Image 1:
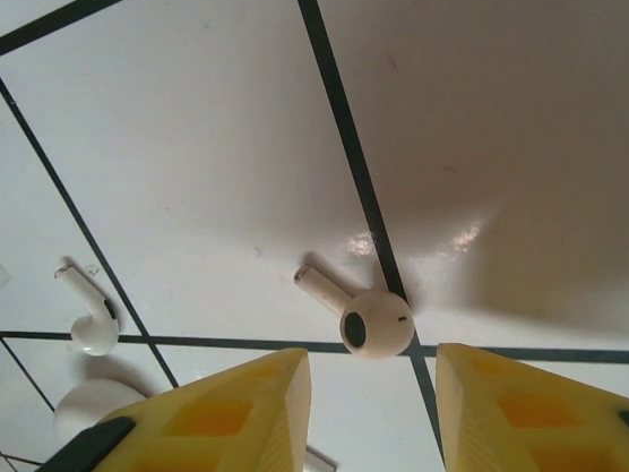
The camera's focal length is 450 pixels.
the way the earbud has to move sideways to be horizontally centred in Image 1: right.
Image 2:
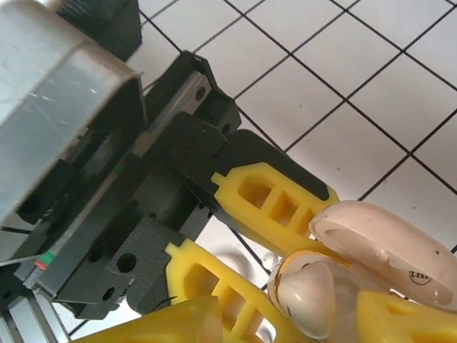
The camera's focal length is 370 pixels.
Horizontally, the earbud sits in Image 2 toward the right.
